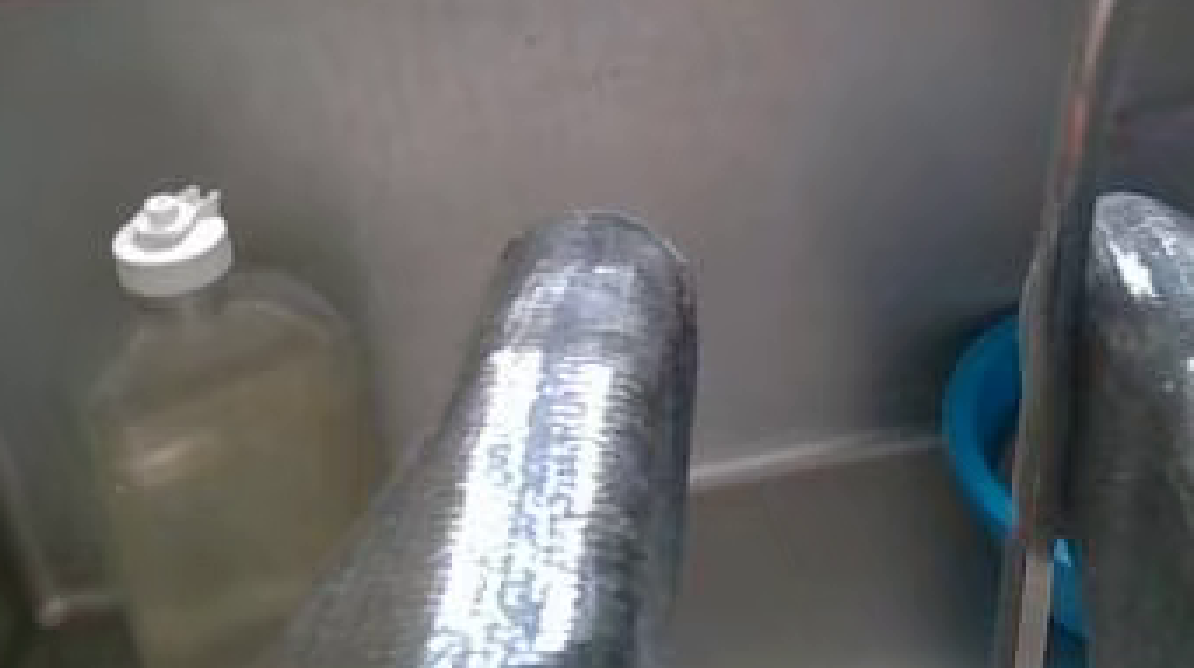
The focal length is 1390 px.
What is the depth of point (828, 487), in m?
0.495
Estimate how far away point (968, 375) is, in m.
0.480
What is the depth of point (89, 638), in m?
0.436
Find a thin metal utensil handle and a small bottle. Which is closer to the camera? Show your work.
Thin metal utensil handle: pixel (1062, 414), depth ~ 9.0 cm
Small bottle: pixel (215, 428), depth ~ 37.1 cm
Comparison: 9.0 < 37.1
Answer: thin metal utensil handle
